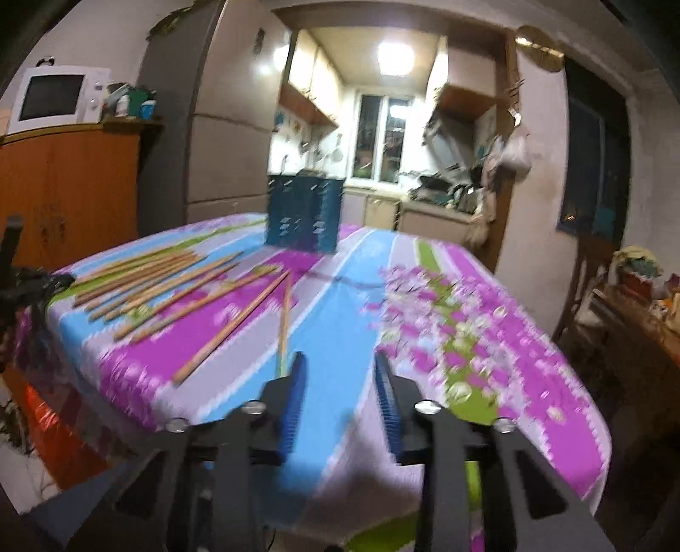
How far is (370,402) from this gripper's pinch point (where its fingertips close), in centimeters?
4.8

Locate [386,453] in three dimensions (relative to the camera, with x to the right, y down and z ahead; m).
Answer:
(0.025, 0.088, 0.119)

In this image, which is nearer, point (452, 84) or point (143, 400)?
point (143, 400)

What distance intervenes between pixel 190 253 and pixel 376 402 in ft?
1.296

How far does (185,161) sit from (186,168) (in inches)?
1.06

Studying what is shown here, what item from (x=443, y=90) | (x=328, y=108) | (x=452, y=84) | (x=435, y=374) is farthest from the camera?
(x=328, y=108)

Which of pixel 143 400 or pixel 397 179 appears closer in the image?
pixel 143 400

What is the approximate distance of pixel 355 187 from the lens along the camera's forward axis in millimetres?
3144

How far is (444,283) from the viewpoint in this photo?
37.9 centimetres

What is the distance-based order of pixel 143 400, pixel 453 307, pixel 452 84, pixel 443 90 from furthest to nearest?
pixel 443 90 > pixel 452 84 > pixel 453 307 > pixel 143 400

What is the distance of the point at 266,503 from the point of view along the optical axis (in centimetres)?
8.5

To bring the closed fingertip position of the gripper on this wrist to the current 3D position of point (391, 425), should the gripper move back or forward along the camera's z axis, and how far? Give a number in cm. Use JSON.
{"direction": "back", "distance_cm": 5.1}

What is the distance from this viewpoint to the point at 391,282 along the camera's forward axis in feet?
1.185

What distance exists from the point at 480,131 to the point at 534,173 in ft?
2.727

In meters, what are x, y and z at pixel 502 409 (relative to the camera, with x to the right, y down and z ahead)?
(0.118, 0.087, 0.147)

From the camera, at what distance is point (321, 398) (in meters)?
0.156

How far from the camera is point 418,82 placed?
90.84 inches

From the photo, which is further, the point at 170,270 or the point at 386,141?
the point at 386,141

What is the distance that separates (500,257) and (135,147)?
1817 mm

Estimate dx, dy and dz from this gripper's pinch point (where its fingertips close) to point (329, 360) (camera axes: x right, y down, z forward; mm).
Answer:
(-8, 17, 63)

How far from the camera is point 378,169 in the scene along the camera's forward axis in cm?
329.4

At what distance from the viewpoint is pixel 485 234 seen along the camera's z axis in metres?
1.284

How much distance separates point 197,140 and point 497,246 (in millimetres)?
1505

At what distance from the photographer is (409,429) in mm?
71

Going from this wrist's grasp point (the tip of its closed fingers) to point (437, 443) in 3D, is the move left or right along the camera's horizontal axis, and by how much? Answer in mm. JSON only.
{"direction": "right", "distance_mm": 26}

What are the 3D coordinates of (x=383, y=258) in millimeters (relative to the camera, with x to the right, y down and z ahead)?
(83, -57, 478)

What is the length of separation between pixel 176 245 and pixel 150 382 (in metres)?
0.395
